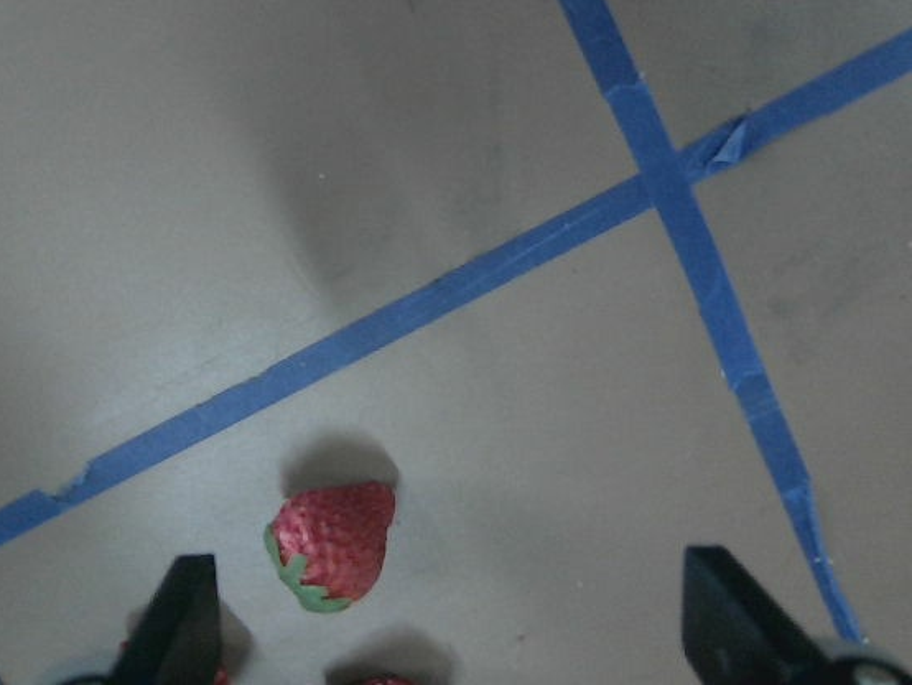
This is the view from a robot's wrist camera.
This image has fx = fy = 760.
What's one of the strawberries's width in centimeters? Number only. 3.0
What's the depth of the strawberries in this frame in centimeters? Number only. 19.2
